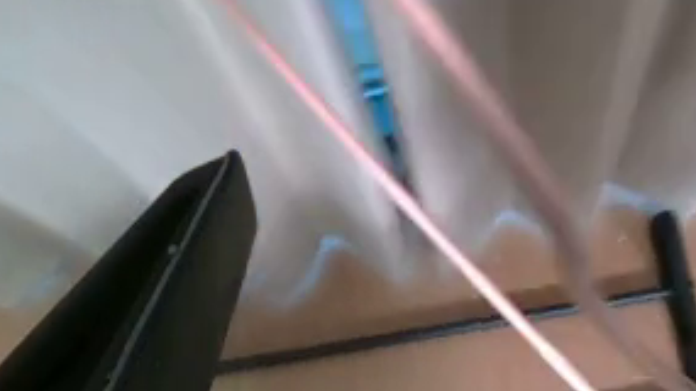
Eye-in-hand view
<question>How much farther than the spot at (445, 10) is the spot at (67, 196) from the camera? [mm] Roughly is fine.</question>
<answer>327</answer>
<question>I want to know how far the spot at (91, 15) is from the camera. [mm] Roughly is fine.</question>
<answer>614</answer>
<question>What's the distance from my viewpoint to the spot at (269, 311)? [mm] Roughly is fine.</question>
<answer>1262</answer>
